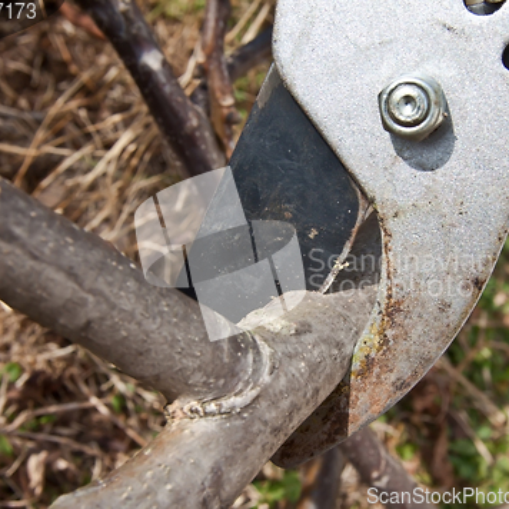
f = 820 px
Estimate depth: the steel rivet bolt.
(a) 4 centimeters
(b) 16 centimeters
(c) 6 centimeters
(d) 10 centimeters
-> (b)
